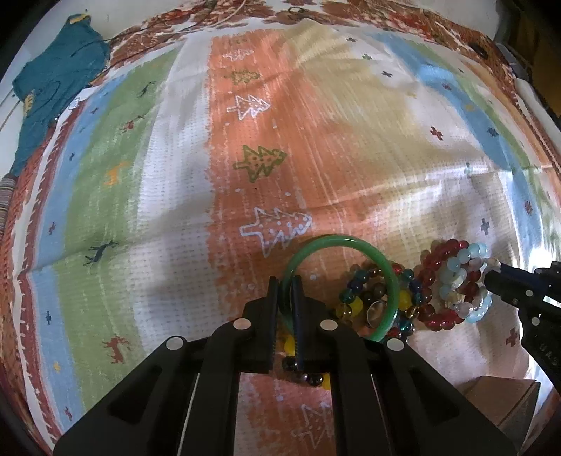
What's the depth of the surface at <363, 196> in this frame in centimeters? roughly 14.1 centimetres
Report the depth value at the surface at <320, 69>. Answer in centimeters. roughly 20.8 centimetres
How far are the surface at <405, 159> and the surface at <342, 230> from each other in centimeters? roughly 8.9 centimetres
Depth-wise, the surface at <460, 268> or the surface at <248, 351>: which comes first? the surface at <248, 351>
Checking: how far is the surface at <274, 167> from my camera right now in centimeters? roughly 15.9 centimetres
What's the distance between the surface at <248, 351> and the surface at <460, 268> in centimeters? roughly 15.2 centimetres
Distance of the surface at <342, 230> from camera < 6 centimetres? no
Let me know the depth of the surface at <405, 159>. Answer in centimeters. roughly 15.2 centimetres
